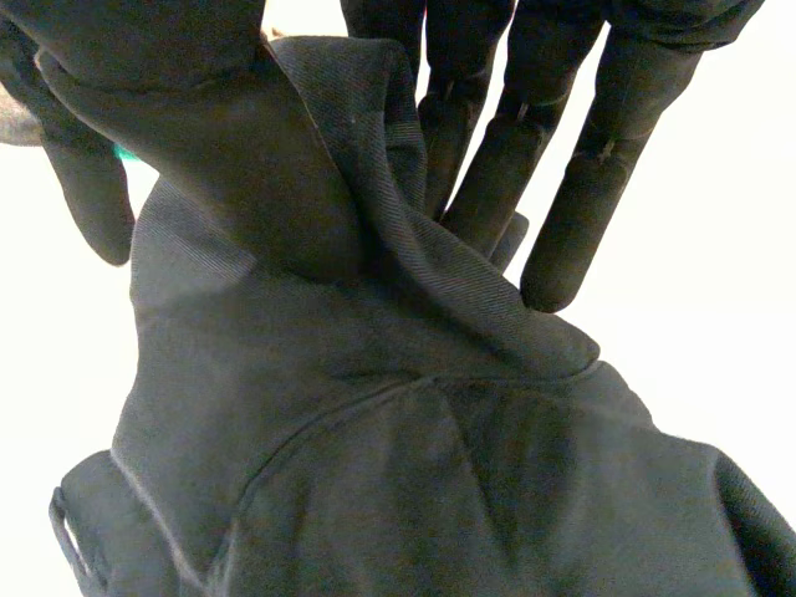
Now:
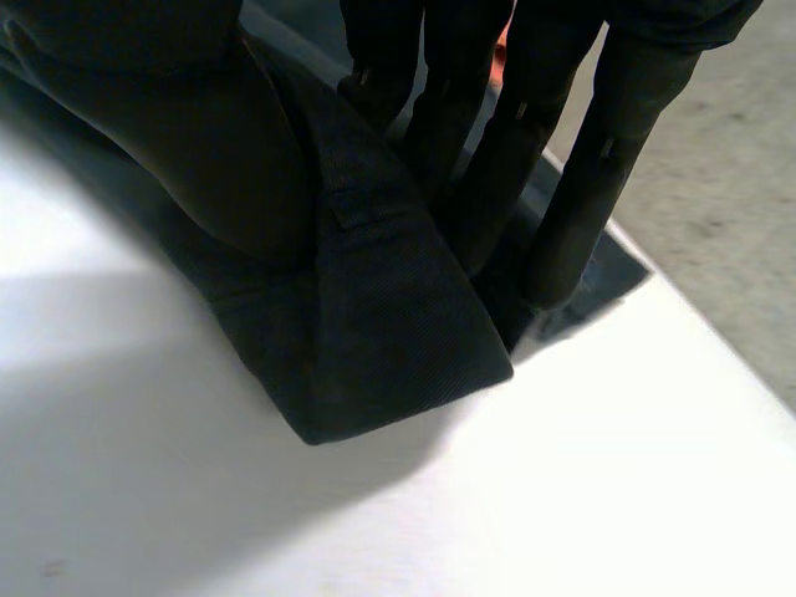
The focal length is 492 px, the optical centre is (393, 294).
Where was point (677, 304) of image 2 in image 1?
[656, 325]
